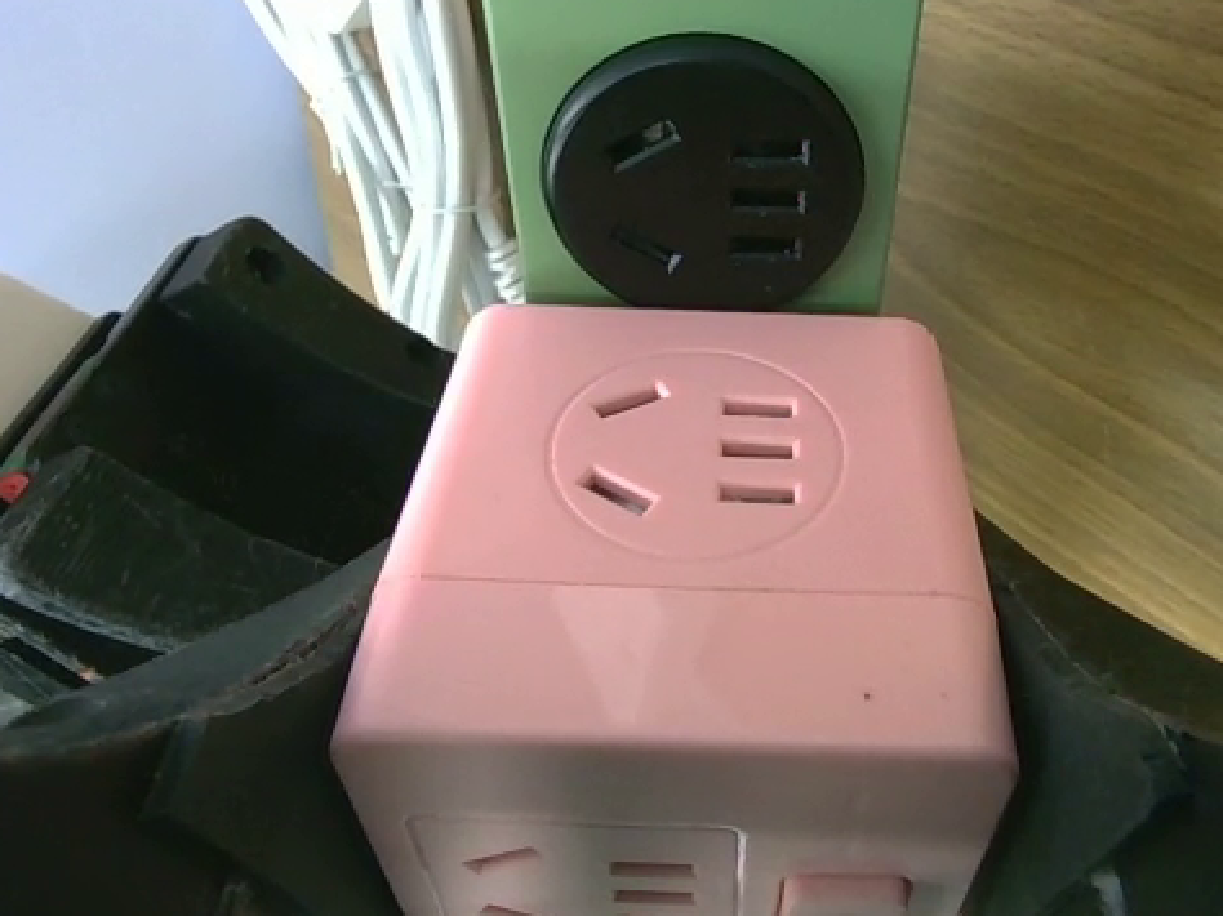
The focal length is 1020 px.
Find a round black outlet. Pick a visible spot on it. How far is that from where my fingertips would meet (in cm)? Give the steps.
Where the fingertips would meet: pixel (699, 514), depth ≈ 14.9 cm
Round black outlet: pixel (708, 171), depth ≈ 11.3 cm
Forward = object depth − fingertip depth = 11.3 − 14.9 = -3.6 cm
Right of the fingertips ≈ 0.2 cm
Down from the fingertips ≈ -4.2 cm
Total distance = √(forward² + right² + down²) = √((-3.6)² + 0.2² + (-4.2)²) = 5.5 cm
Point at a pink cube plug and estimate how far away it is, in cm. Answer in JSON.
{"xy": [708, 558], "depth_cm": 9.8}
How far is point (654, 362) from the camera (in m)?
0.118
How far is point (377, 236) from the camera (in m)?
0.364
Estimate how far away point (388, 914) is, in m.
0.105
